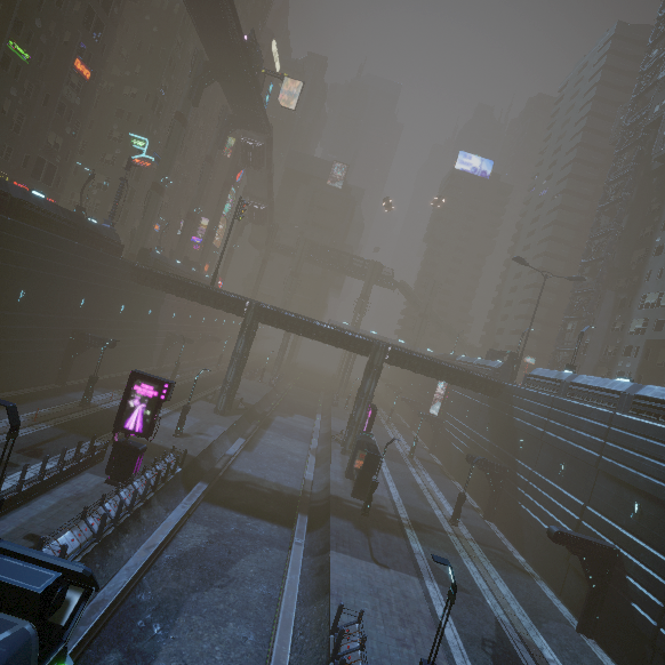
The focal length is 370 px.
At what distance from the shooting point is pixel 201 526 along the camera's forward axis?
20227 mm

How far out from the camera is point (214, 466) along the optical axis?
2615 cm

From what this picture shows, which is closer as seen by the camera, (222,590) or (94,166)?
(222,590)

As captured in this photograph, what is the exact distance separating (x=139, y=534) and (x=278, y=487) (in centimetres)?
1154

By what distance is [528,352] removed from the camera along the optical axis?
6716 centimetres

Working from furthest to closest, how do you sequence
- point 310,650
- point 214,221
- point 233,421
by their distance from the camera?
1. point 214,221
2. point 233,421
3. point 310,650

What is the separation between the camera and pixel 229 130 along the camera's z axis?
56470 millimetres

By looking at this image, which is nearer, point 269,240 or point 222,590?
point 222,590

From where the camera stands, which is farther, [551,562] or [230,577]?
[551,562]

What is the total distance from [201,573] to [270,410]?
30076mm

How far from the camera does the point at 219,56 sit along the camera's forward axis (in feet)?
141

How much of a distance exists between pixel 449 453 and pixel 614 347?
23.2 meters

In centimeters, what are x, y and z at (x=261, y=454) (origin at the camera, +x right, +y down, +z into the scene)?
(-647, 1106, 3322)

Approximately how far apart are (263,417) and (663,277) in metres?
46.9

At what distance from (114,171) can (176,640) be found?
1996 inches

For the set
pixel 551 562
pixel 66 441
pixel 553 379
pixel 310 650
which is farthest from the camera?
pixel 553 379

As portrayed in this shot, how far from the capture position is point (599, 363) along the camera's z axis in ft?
147

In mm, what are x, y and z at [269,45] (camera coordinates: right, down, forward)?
(-13423, -60794, 77387)

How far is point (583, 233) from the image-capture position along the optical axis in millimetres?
67477

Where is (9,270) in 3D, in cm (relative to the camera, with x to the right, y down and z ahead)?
(-2088, -401, 2378)

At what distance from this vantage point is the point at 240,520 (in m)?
21.9

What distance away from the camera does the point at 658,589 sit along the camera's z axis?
16931 millimetres

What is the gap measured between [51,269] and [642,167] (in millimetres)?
67412
